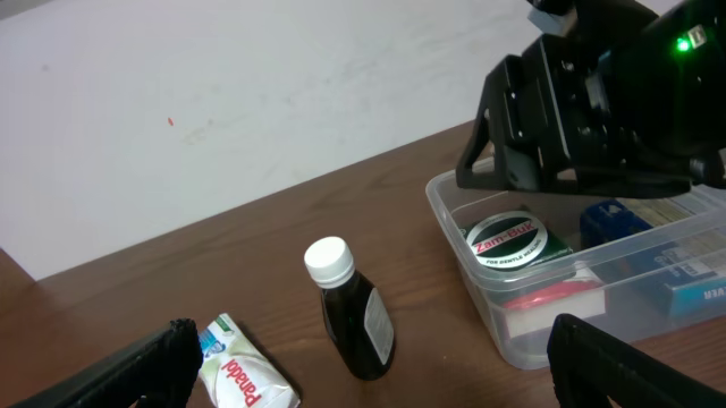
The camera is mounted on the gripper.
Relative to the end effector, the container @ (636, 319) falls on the right.
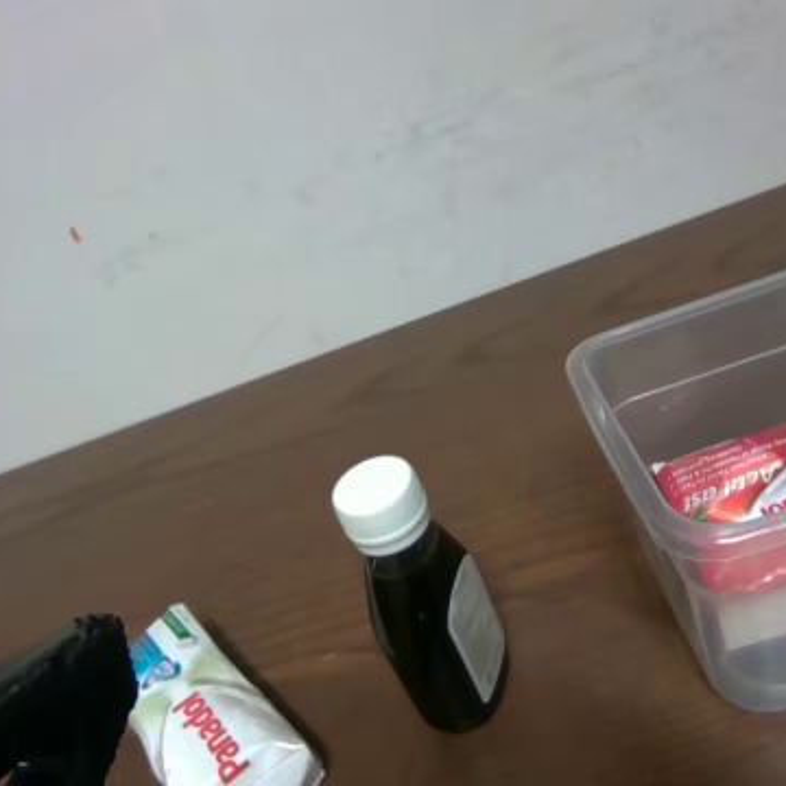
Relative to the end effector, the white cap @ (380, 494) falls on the left.
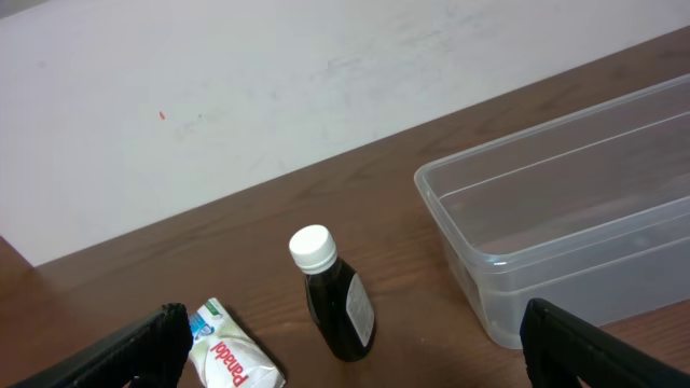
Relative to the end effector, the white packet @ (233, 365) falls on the left.
